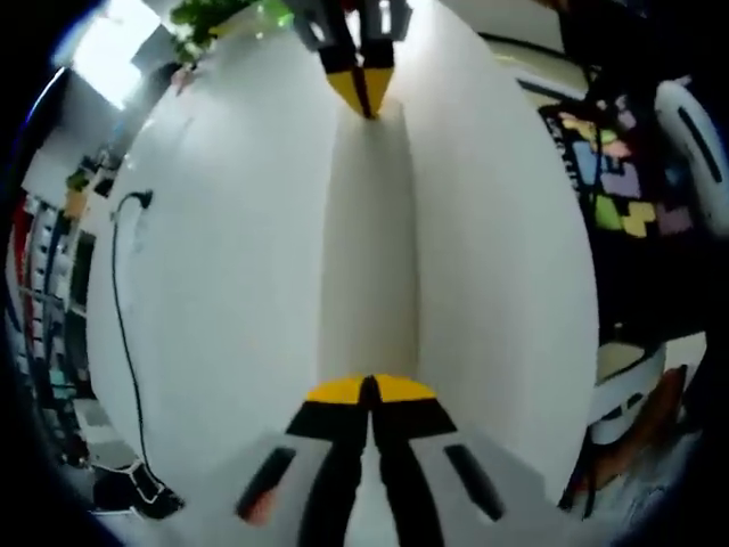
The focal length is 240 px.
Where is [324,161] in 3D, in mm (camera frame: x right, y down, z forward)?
(-44, -101, 200)

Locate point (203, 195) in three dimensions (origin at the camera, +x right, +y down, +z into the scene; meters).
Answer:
(-0.209, -0.094, 0.231)

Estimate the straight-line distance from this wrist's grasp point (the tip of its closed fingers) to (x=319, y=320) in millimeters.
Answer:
58

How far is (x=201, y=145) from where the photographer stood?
26.7cm

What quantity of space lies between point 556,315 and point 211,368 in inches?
11.87

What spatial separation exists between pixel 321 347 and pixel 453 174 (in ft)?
0.543

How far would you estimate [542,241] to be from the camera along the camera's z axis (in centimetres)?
14.8

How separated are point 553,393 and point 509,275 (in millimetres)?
101

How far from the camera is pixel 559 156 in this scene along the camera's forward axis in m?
0.157

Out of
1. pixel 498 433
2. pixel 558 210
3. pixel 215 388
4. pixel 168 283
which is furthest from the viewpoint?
pixel 168 283

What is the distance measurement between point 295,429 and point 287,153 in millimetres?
236

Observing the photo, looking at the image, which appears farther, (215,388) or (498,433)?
(215,388)

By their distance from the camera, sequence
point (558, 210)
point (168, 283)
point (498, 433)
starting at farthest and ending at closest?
1. point (168, 283)
2. point (558, 210)
3. point (498, 433)

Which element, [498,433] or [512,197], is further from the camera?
[512,197]

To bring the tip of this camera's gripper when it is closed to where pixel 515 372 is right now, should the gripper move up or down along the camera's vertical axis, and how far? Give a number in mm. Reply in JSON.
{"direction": "down", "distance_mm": 20}

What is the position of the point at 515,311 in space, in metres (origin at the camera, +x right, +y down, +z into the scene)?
(0.100, 0.028, 0.143)

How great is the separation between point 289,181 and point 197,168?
7.55 inches

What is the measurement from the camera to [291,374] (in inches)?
6.46

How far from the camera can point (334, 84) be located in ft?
0.444

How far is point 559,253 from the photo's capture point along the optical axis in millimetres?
143

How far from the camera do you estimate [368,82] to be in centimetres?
13.1

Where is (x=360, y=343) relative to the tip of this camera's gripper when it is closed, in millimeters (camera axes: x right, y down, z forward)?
(-5, -6, 19)

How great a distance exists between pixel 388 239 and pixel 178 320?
0.809 feet

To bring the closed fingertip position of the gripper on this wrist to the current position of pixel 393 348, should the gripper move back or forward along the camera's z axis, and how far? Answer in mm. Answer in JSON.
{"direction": "forward", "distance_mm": 21}

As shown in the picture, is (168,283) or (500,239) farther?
(168,283)

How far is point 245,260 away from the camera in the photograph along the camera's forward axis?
19.4cm

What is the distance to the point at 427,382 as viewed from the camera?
0.146 metres
